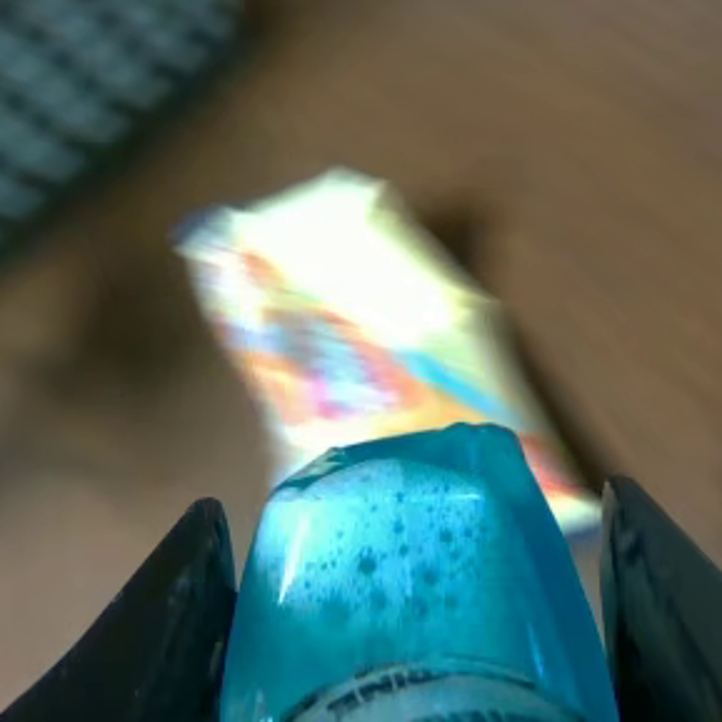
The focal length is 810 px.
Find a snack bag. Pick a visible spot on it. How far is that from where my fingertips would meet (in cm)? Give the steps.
Where the fingertips would meet: pixel (395, 566), depth ≈ 9.5 cm
Snack bag: pixel (351, 321), depth ≈ 37.3 cm
Ahead = object depth − fingertip depth = 37.3 − 9.5 = 27.8 cm
Right of the fingertips ≈ -2.1 cm
Down from the fingertips ≈ -1.1 cm
Distance = √(ahead² + right² + down²) = √(27.8² + (-2.1)² + (-1.1)²) = 27.9 cm
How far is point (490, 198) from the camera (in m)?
0.421
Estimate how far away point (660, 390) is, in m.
0.338
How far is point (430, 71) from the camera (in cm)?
48.5
